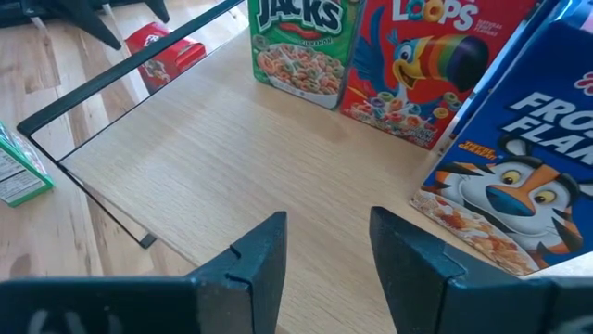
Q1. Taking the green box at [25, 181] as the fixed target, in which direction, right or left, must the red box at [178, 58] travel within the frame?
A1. left

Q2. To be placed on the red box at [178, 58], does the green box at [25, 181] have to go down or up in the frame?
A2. up

